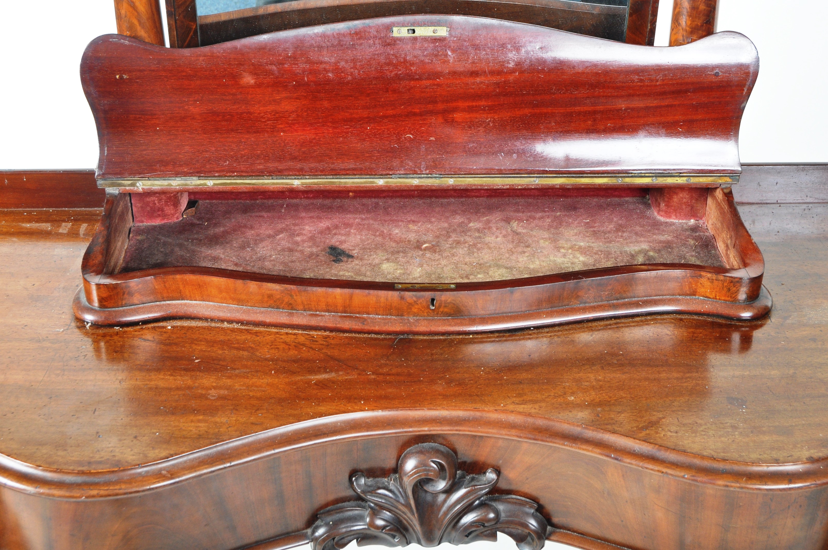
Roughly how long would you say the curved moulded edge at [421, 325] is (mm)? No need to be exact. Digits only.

684

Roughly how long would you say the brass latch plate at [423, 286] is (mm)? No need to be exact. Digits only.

61

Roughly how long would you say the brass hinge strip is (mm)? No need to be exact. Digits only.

649

